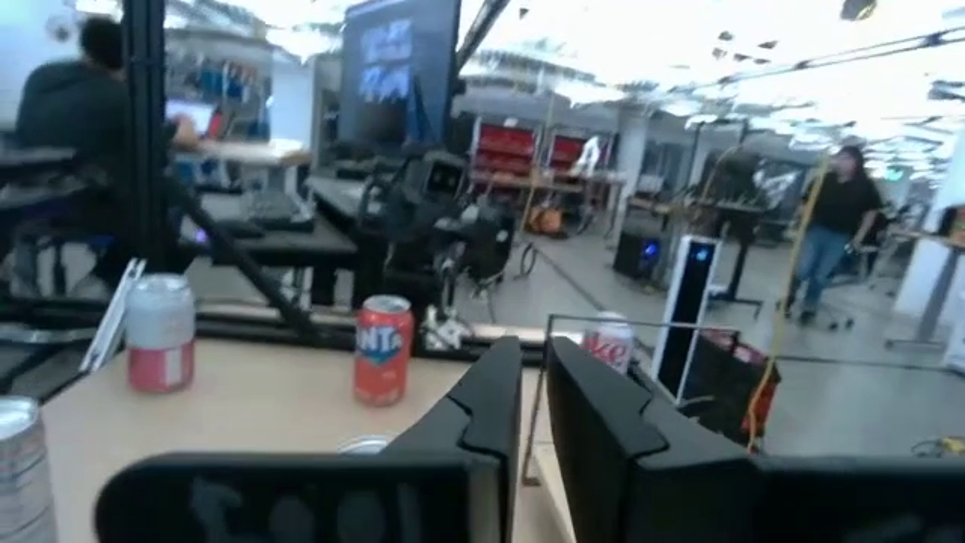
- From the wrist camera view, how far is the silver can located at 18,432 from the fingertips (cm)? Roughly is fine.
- The silver can located at 18,432 is 32 centimeters away.
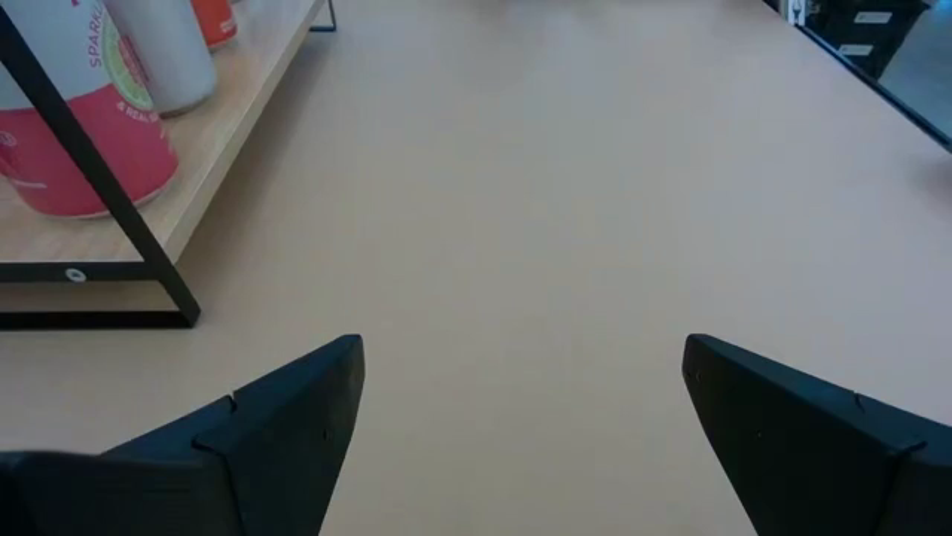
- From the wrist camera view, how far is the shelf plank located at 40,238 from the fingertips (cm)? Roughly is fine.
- The shelf plank located at 40,238 is 28 centimeters away.
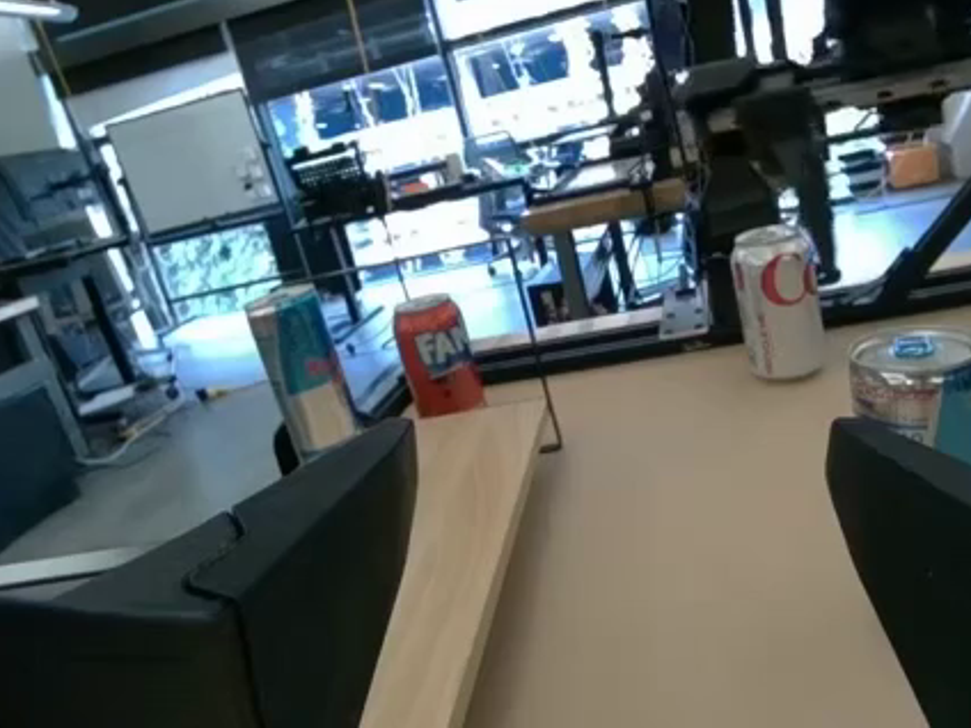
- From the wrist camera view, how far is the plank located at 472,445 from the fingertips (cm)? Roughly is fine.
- The plank located at 472,445 is 45 centimeters away.
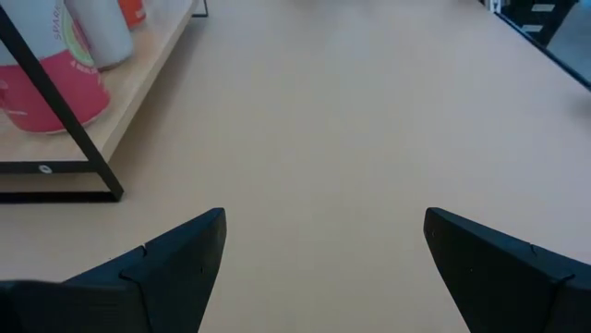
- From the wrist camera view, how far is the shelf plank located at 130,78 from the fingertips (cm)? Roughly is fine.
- The shelf plank located at 130,78 is 30 centimeters away.
